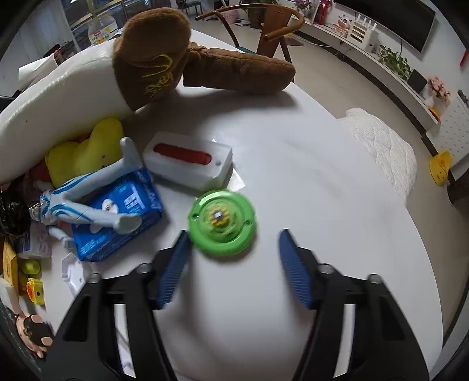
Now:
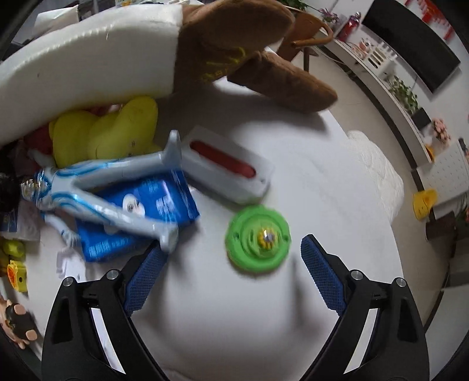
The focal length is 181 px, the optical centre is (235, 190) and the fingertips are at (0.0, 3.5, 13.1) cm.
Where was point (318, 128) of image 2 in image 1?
[287, 105]
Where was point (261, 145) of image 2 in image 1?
[223, 133]
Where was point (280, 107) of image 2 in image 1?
[244, 96]
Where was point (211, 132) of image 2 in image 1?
[172, 134]
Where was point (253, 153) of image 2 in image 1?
[212, 142]
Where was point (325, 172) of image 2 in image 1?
[300, 145]
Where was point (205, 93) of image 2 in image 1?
[171, 102]
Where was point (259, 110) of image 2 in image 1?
[222, 104]
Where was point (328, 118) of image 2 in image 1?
[298, 94]
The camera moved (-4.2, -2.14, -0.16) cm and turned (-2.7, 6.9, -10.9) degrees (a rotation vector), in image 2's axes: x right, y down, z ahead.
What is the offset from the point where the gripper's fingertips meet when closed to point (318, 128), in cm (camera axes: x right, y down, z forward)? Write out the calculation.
Match in image 1: (287, 105)
Lens distortion: too large to triangulate
Estimated depth ≈ 18.1 cm
Right of the camera ≈ 9.4 cm
Down from the camera ≈ -7.1 cm
From the fingertips = (right, down, depth) − fingertips = (9.4, -7.1, 18.1) − (0.0, 3.5, 13.1) = (9.4, -10.6, 5.0) cm
Between the fingers? no
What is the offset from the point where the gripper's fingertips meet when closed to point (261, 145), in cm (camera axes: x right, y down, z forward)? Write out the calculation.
Match in image 1: (223, 133)
Lens distortion: small
With the camera's turn undone = (223, 133) rotated by (2.7, -6.9, 10.9) degrees = (213, 119)
Parallax in x = 213 − 261 = -48 px
Pixels from centre = 213 − 235 = -22 px
Depth = (focal length × move right − pixels from centre × move ahead) ÷ parallax = (181 × (-4.2) − (-22) × (-0.16)) ÷ (-48) = (-760.2 − 3.52) ÷ (-48) = -763.72 ÷ (-48) = 15.9 cm
Right of the camera ≈ 2.4 cm
Down from the camera ≈ -4.1 cm
From the fingertips = (right, down, depth) − fingertips = (2.4, -4.1, 15.9) − (0.0, 3.5, 13.1) = (2.4, -7.6, 2.8) cm
Between the fingers? no
